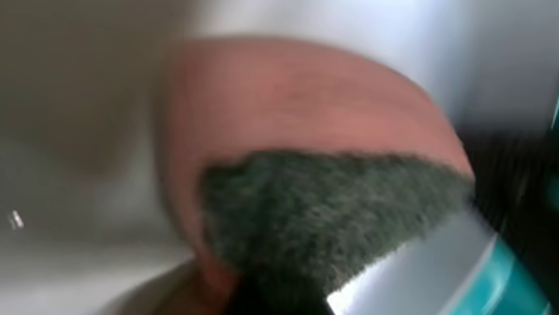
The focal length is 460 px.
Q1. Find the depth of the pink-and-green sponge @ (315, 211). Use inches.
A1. Somewhere near 3.4 in.

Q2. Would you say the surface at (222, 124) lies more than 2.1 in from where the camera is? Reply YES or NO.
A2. YES

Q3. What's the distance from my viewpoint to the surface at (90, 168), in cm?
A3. The depth is 8.0 cm.

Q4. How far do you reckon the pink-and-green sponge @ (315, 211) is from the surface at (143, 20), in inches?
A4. approx 1.8 in

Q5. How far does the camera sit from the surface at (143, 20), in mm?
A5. I'd estimate 71 mm.

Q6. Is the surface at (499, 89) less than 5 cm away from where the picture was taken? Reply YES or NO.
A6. NO

